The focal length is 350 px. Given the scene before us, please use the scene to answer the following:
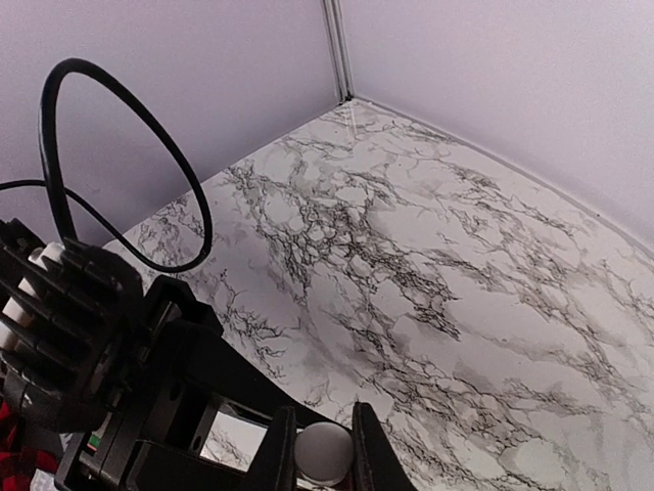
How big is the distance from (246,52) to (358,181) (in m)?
0.372

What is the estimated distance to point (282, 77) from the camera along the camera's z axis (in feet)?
2.434

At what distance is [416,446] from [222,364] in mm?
283

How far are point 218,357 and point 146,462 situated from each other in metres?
0.047

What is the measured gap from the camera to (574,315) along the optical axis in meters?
0.356

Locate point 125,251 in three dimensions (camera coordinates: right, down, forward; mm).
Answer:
(-368, 17, 603)

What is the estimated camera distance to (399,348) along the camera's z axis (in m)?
0.386

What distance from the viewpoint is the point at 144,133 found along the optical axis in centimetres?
61.5

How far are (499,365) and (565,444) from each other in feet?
0.402

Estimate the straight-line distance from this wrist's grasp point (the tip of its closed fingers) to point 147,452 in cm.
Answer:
5.8

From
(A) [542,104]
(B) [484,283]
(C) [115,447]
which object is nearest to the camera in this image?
(C) [115,447]

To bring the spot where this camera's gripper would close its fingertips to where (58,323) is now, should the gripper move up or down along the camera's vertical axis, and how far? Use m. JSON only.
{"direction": "up", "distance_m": 0.039}

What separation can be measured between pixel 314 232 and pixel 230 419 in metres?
0.293

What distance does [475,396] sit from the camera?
32.8 centimetres

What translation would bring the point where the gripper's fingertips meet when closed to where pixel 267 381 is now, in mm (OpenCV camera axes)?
(-20, -1, 28)

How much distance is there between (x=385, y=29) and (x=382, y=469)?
762mm

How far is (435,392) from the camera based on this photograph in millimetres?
342

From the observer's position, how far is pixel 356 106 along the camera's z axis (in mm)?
781

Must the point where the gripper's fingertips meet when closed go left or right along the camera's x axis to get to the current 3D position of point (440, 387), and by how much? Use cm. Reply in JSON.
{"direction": "right", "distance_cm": 13.1}

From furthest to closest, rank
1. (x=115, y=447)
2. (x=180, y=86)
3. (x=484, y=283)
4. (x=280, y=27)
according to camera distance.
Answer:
1. (x=280, y=27)
2. (x=180, y=86)
3. (x=484, y=283)
4. (x=115, y=447)

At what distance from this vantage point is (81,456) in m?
0.088

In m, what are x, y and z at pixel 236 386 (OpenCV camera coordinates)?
(-0.029, 0.051, 0.117)

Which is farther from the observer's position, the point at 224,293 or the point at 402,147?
the point at 402,147

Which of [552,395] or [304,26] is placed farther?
[304,26]

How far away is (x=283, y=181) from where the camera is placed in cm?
63.1

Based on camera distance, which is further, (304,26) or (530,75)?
(304,26)

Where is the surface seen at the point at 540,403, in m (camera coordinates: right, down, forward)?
(0.240, 0.174, 0.302)
